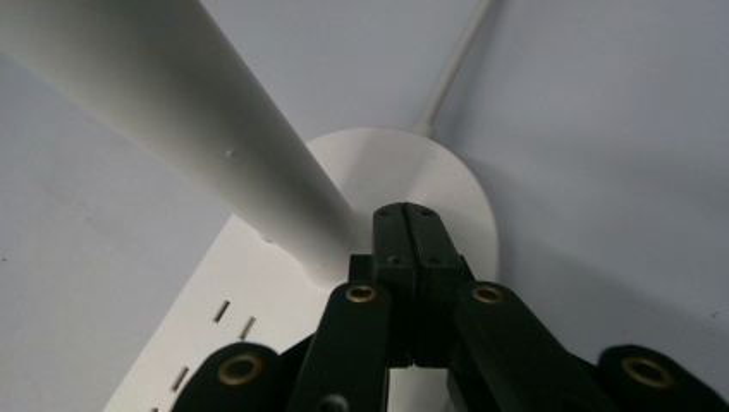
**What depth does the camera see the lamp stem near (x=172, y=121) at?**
Approx. 5.2 cm.

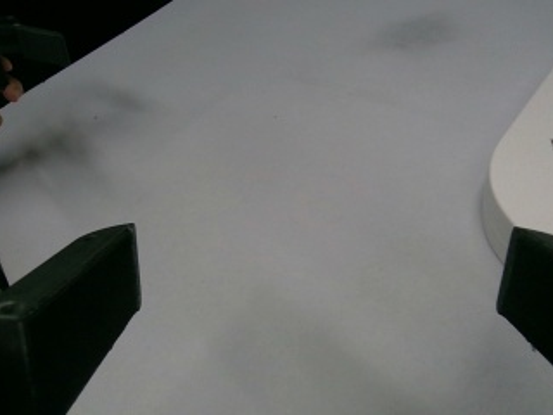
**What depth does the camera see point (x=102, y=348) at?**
Approx. 7.5 cm.

